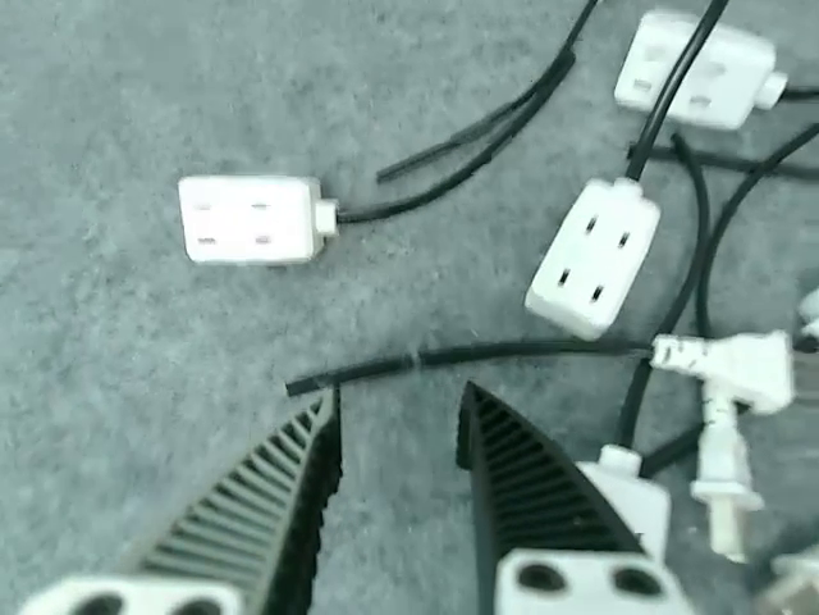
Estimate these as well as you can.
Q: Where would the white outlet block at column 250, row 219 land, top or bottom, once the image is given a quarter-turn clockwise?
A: top
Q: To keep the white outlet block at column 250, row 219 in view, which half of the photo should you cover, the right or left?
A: right
